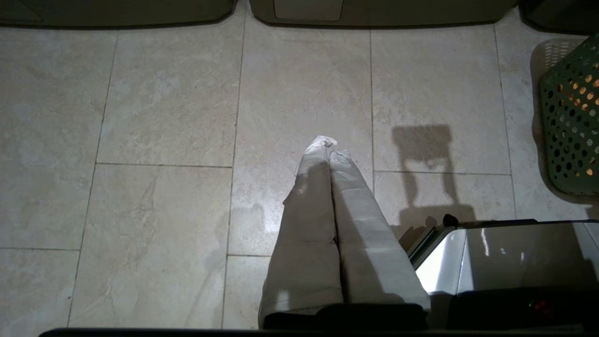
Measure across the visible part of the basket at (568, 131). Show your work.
True size: about 33.1 cm
Opposite edges: (568, 53), (568, 193)
Apparent size = 193 - 53 = 140 px
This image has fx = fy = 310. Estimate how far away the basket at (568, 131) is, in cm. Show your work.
Distance = focal length * true size / apparent size = 310 * 33.1 / 140 = 73.3 cm
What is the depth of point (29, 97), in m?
0.832
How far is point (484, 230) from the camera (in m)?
0.484
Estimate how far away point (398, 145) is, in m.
0.790
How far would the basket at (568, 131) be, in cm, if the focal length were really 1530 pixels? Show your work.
Distance = focal length * true size / apparent size = 1530 * 33.1 / 140 = 361.7 cm
